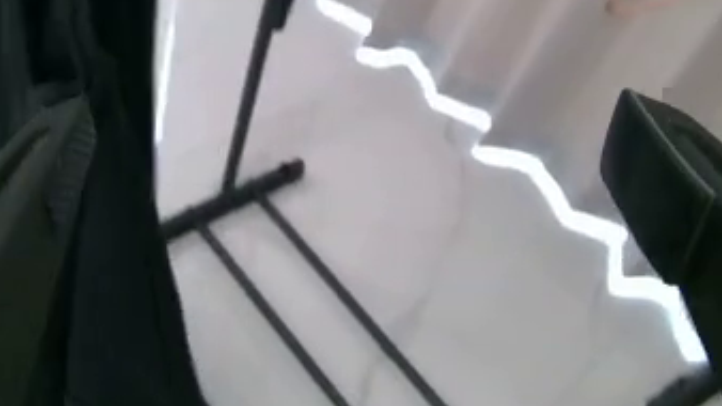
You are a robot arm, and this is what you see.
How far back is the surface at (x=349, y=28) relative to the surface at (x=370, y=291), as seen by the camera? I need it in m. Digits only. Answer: 0.38
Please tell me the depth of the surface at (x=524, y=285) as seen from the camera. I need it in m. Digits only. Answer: 1.44
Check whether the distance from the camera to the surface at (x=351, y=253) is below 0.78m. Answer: nope
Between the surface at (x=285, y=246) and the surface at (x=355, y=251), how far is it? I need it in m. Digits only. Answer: 0.14
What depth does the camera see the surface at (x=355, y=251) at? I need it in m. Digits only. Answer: 1.38
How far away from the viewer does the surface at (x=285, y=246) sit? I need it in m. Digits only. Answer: 1.33
